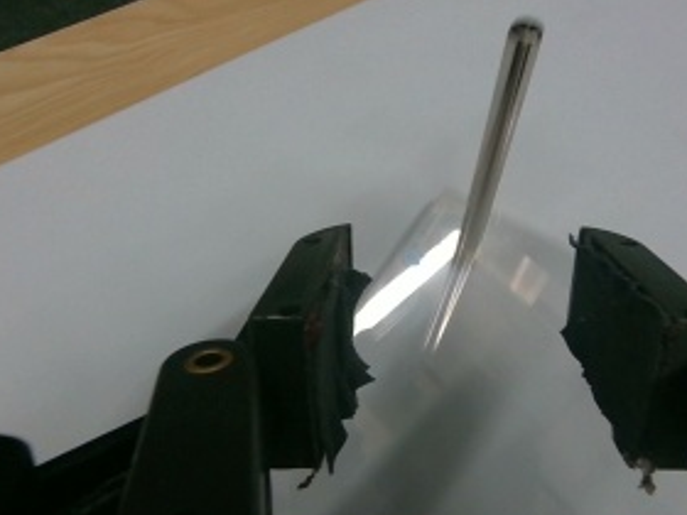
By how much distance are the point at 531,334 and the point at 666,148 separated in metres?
0.093

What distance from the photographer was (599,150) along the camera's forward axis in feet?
0.557

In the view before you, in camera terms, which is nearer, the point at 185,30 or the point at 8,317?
the point at 8,317

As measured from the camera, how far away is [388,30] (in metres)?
0.206

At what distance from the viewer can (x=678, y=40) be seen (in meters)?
0.205

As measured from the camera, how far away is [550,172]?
6.49 inches

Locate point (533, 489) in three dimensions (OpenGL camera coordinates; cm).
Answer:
(4.2, -5.1, -11.3)

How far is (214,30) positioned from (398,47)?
0.085 meters

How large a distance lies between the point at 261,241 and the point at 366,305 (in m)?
0.035

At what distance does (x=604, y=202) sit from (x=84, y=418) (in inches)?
5.97

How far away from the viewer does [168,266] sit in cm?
14.8

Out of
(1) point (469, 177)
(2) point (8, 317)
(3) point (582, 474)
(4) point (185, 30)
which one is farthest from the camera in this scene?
(4) point (185, 30)

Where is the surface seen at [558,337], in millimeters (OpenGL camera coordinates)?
(56, -21, -133)

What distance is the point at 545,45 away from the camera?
202 mm

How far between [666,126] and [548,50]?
0.179 ft

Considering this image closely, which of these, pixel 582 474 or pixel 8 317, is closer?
pixel 582 474

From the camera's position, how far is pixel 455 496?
114 mm

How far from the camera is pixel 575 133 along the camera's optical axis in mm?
175

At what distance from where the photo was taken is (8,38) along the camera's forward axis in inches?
48.73

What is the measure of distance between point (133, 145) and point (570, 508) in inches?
6.16

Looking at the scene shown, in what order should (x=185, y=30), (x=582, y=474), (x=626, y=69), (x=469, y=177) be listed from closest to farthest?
(x=582, y=474)
(x=469, y=177)
(x=626, y=69)
(x=185, y=30)

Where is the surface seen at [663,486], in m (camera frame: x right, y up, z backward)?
(0.072, -0.052, -0.112)

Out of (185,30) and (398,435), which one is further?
(185,30)
